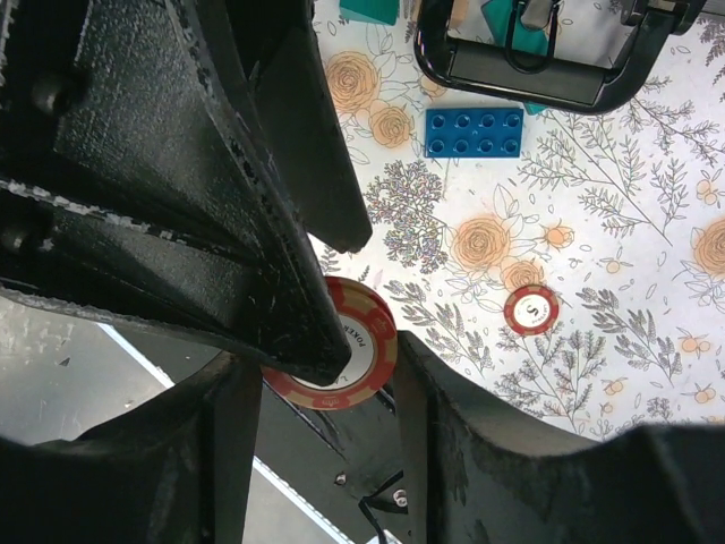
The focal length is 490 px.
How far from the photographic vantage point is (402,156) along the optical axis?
34.8 cm

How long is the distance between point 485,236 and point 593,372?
0.142m

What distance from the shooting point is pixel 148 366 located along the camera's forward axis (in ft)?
1.300

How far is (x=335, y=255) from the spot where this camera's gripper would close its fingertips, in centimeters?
22.3

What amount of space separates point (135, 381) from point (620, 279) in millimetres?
392

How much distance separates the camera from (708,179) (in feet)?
1.146

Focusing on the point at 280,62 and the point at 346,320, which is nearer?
the point at 346,320

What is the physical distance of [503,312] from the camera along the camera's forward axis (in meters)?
0.380

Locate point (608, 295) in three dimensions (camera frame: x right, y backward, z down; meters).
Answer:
(0.182, -0.375, 0.017)

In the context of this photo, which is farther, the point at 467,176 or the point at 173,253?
the point at 467,176

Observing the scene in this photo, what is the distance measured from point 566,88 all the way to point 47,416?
1.573 ft

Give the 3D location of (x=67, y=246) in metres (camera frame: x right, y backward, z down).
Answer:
(-0.061, -0.097, -0.005)

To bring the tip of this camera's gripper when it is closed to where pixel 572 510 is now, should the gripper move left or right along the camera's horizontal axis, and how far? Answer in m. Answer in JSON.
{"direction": "right", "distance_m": 0.030}

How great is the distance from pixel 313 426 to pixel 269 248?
343 mm

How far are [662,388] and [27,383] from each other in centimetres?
52.6

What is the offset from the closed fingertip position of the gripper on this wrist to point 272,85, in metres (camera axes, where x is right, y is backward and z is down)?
(-0.019, -0.013, -0.082)

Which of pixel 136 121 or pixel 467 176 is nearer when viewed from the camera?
pixel 136 121

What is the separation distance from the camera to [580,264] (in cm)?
36.8

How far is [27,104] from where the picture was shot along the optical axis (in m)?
0.076

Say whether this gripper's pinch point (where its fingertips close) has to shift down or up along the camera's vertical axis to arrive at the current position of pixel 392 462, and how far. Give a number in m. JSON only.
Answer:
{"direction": "down", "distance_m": 0.142}

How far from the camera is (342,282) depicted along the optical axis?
0.437ft

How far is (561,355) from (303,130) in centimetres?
30.4

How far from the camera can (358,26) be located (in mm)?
323

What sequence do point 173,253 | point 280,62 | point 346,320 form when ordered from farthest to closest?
point 280,62 → point 346,320 → point 173,253

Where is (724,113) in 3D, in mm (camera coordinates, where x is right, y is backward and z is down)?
(237, -337, -104)

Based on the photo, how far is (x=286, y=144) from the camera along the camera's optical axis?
17.0 cm

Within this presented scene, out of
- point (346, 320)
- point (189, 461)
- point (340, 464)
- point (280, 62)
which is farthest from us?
point (340, 464)
